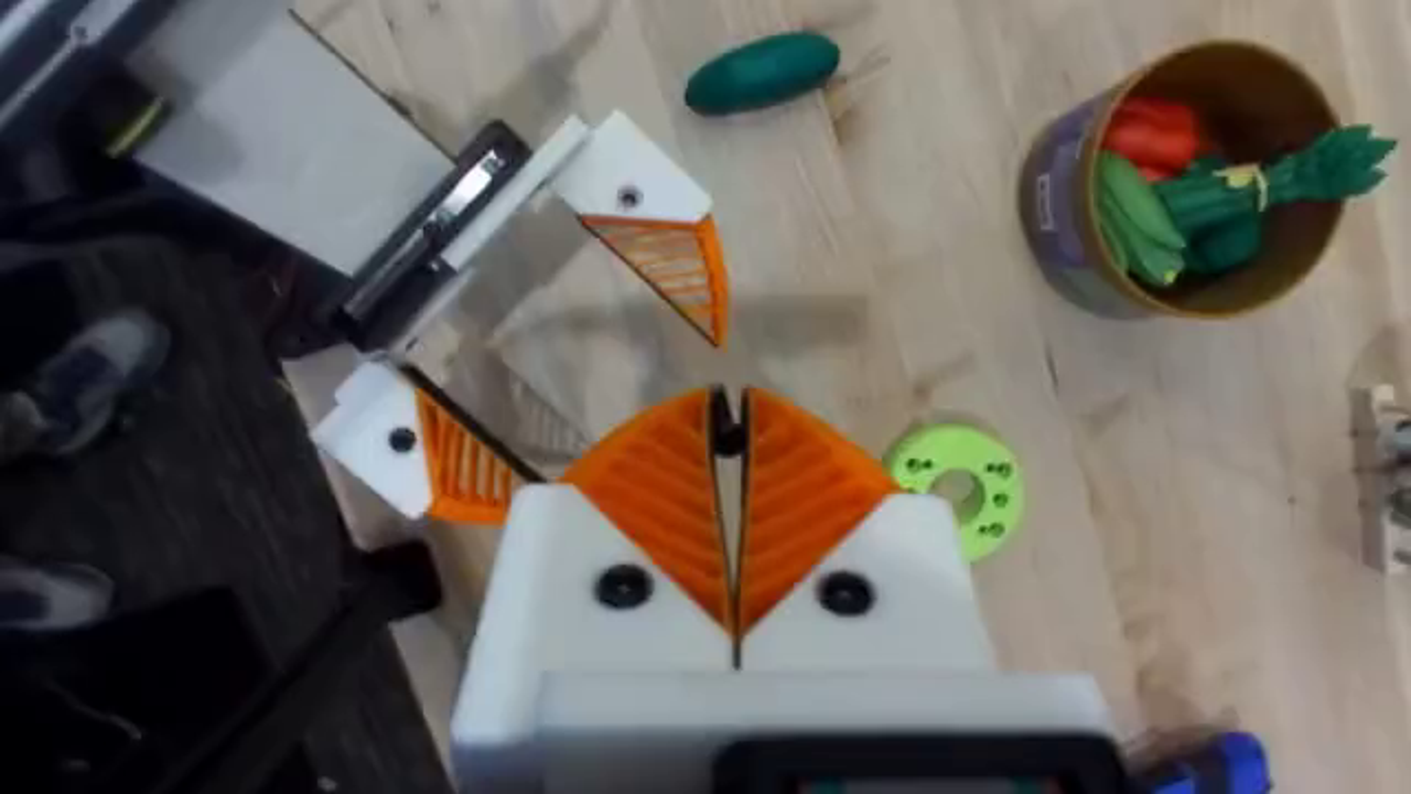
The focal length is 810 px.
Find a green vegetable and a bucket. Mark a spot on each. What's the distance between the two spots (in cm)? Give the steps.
Green vegetable: at (761, 73), depth: about 45.0 cm
Bucket: at (1202, 166), depth: about 44.4 cm
Difference across the image: about 24.9 cm
Depth difference = 45.0 - 44.4 = 0.6 cm
Straight-line distance = sqrt(difference across the image^2 + depth difference^2) = sqrt(24.9^2 + 0.6^2) = 24.9 cm
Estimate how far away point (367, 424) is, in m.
0.309
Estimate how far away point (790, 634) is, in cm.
12.4
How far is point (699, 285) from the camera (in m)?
0.331
